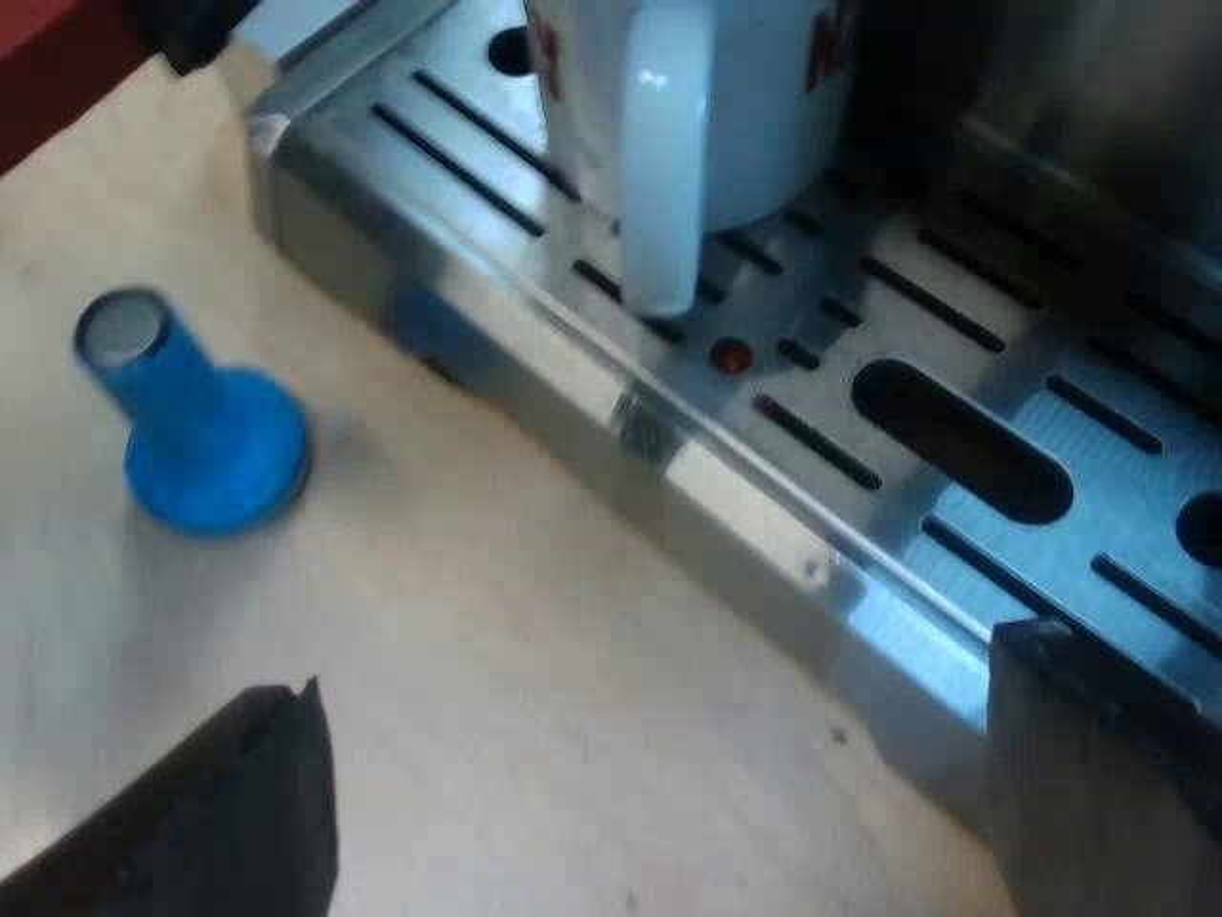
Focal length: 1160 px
real length of the blue tamper near (218,447): 7.3cm
the drip tray near (923,425) distance from viewpoint: 28.6cm
distance from the blue tamper near (218,447) to the mug near (694,113): 17.2cm
